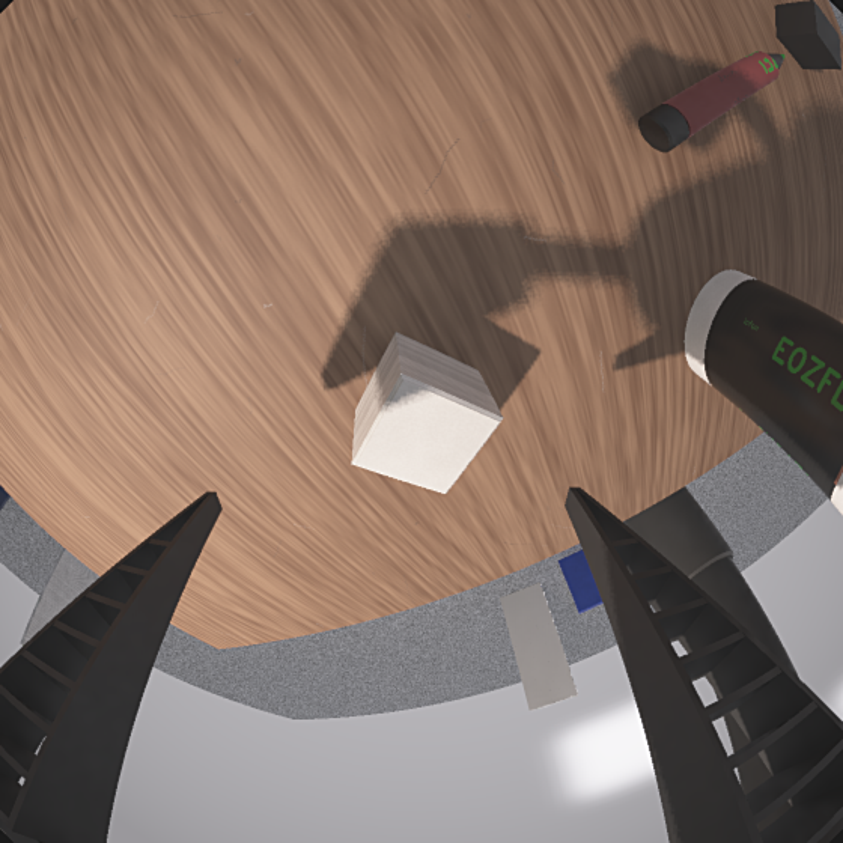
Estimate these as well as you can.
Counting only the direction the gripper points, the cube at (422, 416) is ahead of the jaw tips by 1.9 cm.
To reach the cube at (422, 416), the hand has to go right.
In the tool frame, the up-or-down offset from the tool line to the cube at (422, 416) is 1.7 cm up.
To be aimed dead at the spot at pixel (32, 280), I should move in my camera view up.
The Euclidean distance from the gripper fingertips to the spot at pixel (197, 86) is 15.1 cm.
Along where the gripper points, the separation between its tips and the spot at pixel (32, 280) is 3.1 cm.
